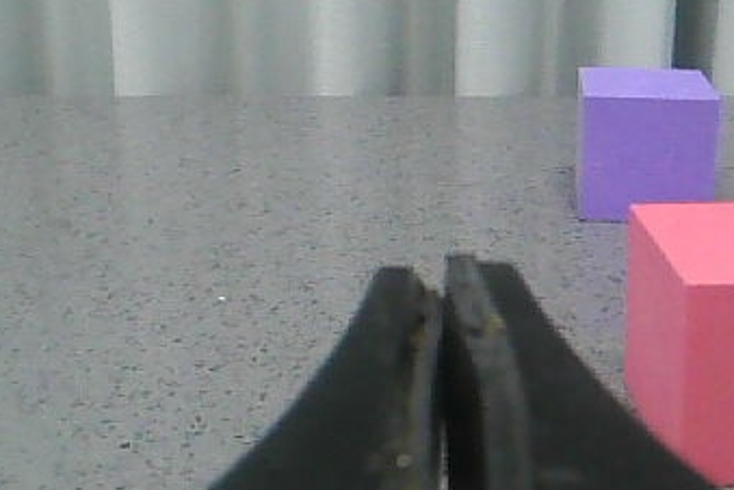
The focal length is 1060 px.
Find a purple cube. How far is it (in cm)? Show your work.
Position in the image: (650, 120)
Opposite edges: (579, 144), (715, 144)
Span in pixels = 715 − 579 = 136 px
Real span ≈ 6.1 cm
Distance from the camera = focal length × real span ÷ span in pixels = 1060 × 6.1 ÷ 136 = 47.5 cm
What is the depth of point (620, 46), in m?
0.723
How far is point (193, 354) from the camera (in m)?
0.369
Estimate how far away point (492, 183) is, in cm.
54.5
